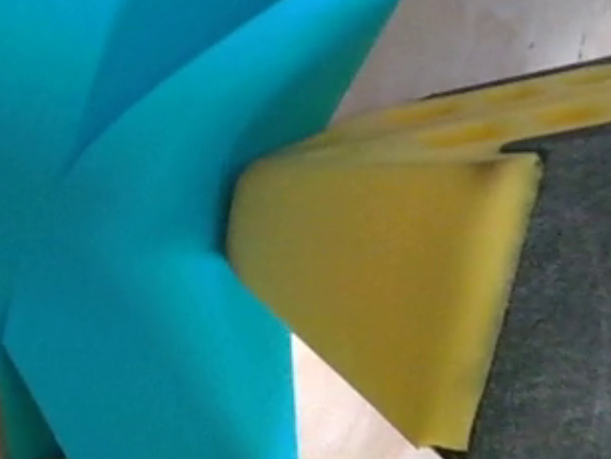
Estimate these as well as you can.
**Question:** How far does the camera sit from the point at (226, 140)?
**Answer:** The depth is 9.9 cm.

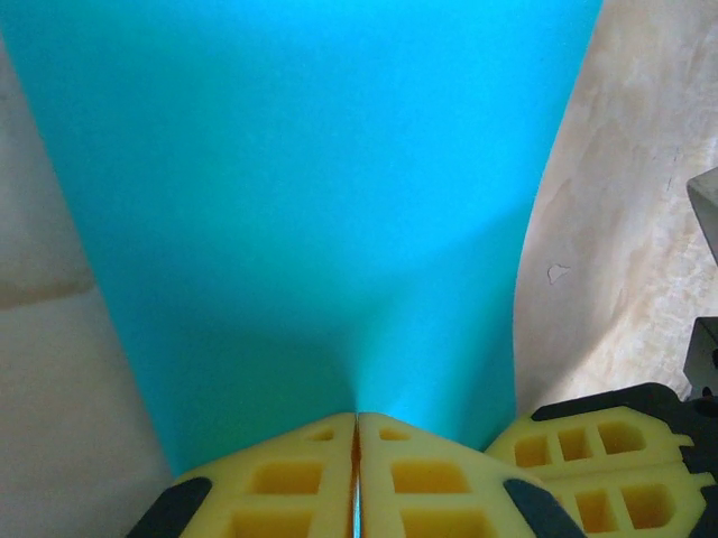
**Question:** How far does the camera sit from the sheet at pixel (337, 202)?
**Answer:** The depth is 7.4 cm.

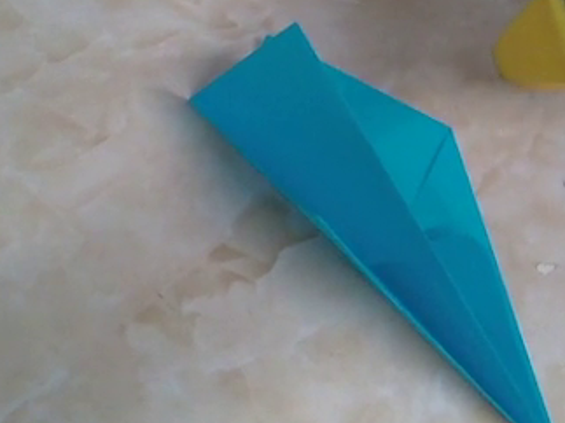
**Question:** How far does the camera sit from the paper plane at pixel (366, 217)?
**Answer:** The depth is 24.8 cm.

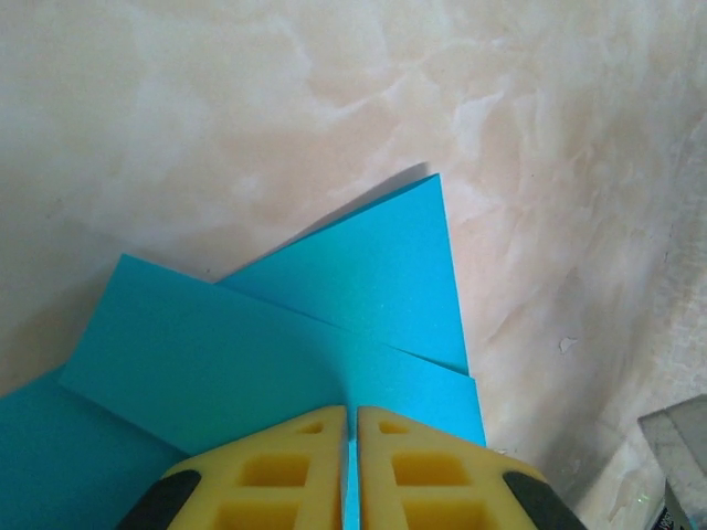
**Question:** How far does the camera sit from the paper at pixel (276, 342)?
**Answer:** The depth is 7.8 cm.

